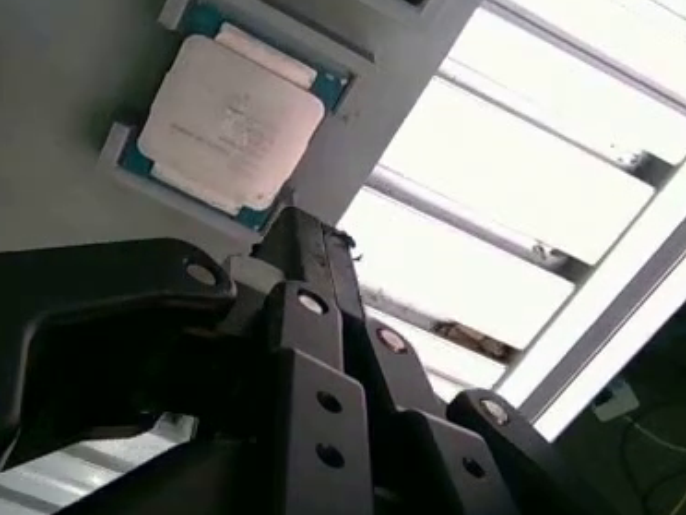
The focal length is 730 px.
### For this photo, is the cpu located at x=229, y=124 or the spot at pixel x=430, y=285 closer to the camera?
The cpu located at x=229, y=124.

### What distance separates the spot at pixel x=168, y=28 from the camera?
7.5 inches.

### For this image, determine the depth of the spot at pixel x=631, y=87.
9.0 inches.

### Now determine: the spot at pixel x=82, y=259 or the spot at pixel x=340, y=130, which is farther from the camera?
The spot at pixel x=340, y=130.

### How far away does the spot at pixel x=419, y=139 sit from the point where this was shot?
9.0 inches.

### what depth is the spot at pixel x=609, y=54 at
8.8 inches.

